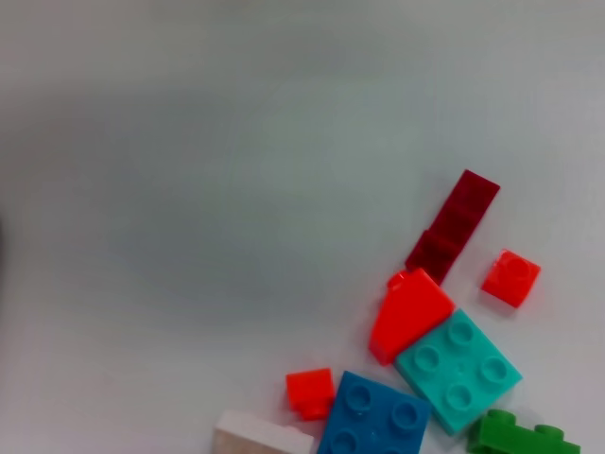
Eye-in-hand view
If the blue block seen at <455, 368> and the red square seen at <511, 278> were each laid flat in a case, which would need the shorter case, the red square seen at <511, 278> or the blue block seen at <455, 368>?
the red square

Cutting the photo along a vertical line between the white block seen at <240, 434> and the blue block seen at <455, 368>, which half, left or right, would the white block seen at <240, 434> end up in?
left

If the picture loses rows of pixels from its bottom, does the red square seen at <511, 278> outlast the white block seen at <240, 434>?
yes

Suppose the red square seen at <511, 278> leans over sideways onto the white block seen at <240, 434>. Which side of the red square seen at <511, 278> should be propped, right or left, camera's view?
left

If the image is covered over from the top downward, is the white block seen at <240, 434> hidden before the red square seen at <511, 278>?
no

